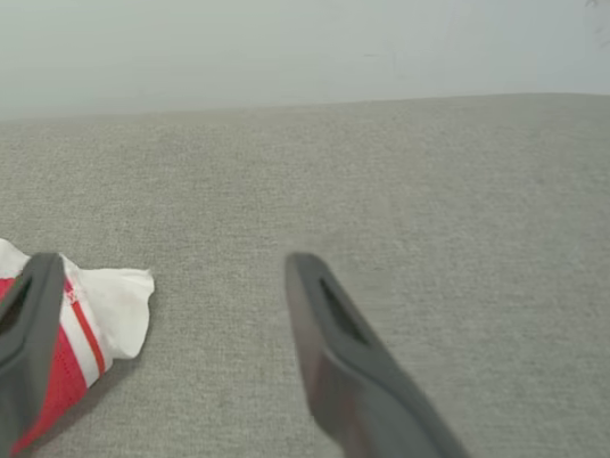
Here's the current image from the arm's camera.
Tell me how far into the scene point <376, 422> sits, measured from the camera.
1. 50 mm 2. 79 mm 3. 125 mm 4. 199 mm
2

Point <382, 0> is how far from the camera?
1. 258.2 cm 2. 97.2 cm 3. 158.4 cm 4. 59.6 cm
4

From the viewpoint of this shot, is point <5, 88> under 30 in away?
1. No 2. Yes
2

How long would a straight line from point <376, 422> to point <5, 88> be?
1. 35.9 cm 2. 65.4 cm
2

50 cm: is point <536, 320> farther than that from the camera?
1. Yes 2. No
2

